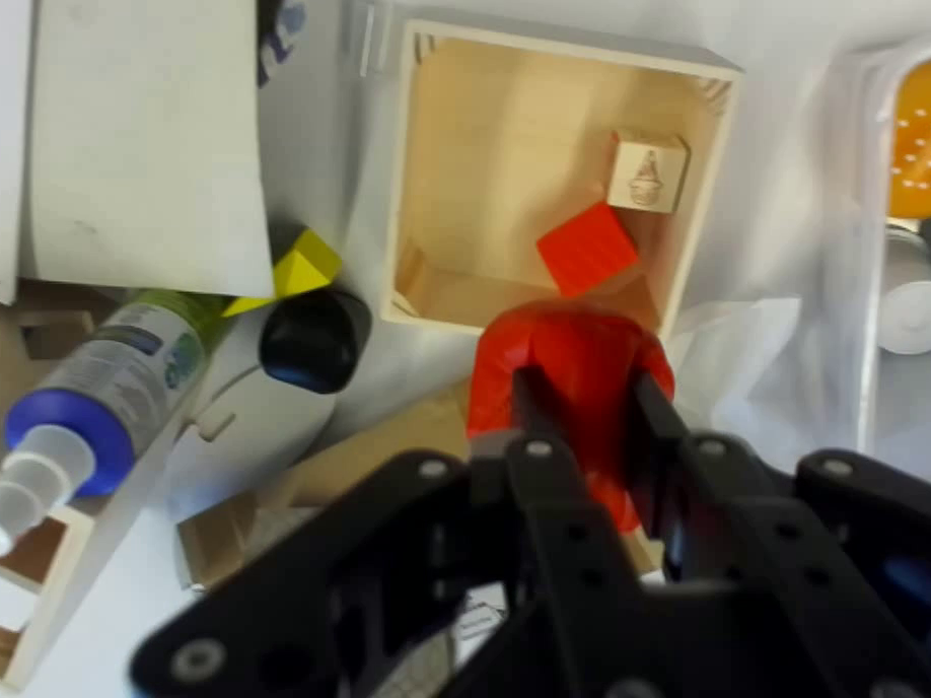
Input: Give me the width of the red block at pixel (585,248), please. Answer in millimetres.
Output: I'd put it at 40 millimetres.
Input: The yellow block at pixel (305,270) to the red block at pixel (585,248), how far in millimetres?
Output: My estimate is 137 millimetres.
